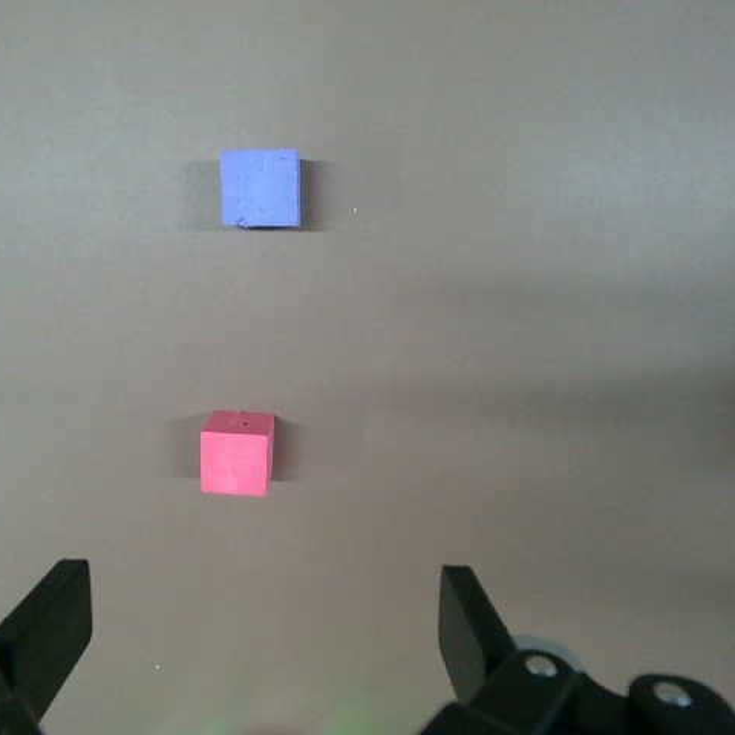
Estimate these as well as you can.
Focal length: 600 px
<question>If you covered the half of the photo that doesn't show the red-pink cube located at (x=236, y=455), which half would stay visible, right or left?</question>
<answer>left</answer>
<question>If you guide a person facing the camera toward the red-pink cube located at (x=236, y=455) by clock directions, with 12 straight ahead, is it closer to 9 o'clock or 3 o'clock?</question>
<answer>3 o'clock</answer>
<question>Rejecting the object shown higher in the frame, which of the red-pink cube located at (x=236, y=455) or the purple-blue cube located at (x=261, y=187) would be chosen?</question>
<answer>the red-pink cube</answer>
